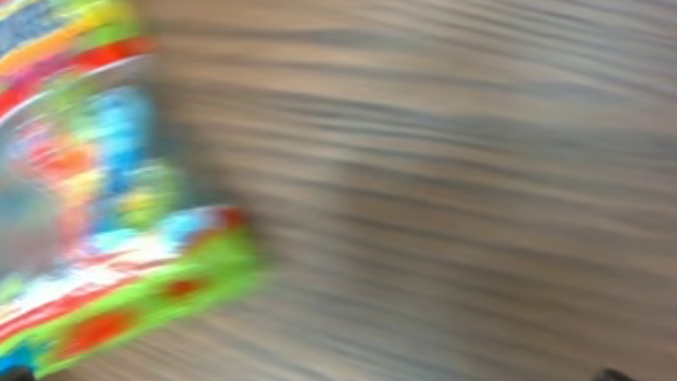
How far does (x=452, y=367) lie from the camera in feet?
0.72

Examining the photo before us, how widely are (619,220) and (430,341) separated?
7.7 centimetres

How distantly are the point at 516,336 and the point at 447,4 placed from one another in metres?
0.12

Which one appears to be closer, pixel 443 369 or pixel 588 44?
pixel 588 44

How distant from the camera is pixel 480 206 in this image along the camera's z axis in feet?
0.68

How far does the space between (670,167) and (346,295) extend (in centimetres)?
11.7

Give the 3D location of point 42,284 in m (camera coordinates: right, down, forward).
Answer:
(-0.108, 0.034, 0.212)

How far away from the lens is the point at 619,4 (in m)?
0.19

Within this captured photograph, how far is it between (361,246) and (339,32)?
7.8 centimetres

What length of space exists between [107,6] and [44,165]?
67mm

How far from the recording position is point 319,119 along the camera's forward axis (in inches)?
8.54

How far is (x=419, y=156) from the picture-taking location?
0.21 m

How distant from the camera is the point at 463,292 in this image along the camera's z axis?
0.703ft

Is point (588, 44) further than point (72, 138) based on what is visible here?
No

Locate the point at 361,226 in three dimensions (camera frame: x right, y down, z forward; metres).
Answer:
(0.008, 0.013, 0.219)

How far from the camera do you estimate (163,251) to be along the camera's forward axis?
0.692 feet

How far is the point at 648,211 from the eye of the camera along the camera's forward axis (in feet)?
0.65

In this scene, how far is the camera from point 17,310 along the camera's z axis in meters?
0.22

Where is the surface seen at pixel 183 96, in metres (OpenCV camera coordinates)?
(-0.060, -0.037, 0.228)

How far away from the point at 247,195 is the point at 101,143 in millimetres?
57
